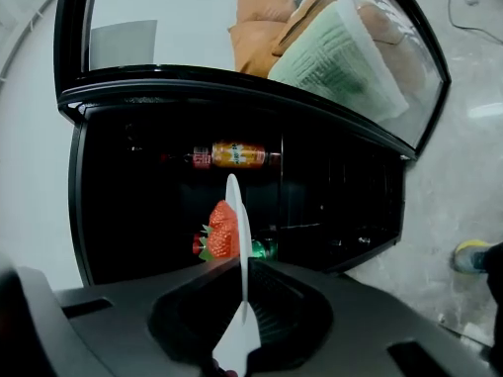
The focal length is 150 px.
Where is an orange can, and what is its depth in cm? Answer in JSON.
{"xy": [231, 155], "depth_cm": 30.1}
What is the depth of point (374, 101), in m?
0.33
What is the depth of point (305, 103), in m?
0.21
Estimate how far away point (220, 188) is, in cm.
45.8
